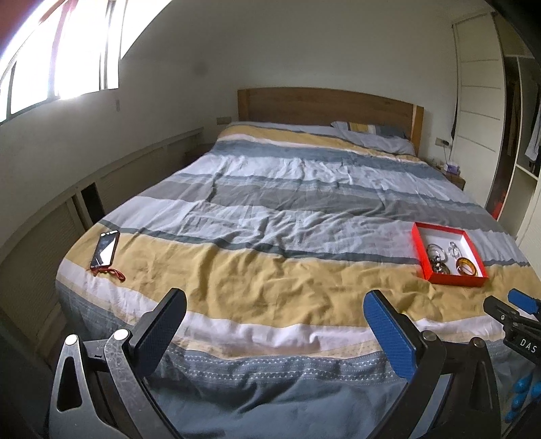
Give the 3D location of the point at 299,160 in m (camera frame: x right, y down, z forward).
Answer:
(0.127, -0.364, 1.048)

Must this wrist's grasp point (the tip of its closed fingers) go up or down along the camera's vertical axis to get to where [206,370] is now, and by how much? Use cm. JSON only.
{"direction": "down", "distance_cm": 16.7}

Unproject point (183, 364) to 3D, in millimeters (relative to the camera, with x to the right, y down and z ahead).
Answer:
(-136, 200, 240)

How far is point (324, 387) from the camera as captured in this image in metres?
0.205

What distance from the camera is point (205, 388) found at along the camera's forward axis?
216 mm

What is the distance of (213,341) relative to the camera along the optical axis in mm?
283

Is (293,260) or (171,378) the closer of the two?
(171,378)

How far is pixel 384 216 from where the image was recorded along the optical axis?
595 mm

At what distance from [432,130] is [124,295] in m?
2.562

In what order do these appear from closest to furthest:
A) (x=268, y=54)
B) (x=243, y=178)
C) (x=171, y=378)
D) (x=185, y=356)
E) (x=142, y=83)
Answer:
1. (x=171, y=378)
2. (x=185, y=356)
3. (x=243, y=178)
4. (x=142, y=83)
5. (x=268, y=54)

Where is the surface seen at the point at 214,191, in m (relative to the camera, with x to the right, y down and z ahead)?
(-0.218, -0.138, 0.718)

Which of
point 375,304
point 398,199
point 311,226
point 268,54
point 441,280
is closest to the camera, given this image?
point 375,304

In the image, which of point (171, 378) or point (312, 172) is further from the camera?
point (312, 172)

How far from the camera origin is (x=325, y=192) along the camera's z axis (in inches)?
28.11

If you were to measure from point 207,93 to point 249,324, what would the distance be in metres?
2.275

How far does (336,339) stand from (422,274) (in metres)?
0.282

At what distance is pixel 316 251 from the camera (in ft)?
1.526

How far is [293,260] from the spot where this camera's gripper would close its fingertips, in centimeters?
31.2

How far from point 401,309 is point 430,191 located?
2.573 ft

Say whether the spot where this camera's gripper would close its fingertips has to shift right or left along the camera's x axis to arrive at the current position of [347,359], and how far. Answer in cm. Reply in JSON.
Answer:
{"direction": "right", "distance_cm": 10.3}

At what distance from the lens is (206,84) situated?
5.652ft

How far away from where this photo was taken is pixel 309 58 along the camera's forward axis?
4.753 ft

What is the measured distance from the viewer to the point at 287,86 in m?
1.639

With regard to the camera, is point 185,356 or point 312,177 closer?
point 185,356

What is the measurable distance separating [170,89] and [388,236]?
1.884 metres

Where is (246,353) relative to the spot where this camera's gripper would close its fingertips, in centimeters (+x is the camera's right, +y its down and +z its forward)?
(-4.3, 15.2, 14.1)

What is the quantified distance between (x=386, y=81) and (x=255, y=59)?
50.62 inches
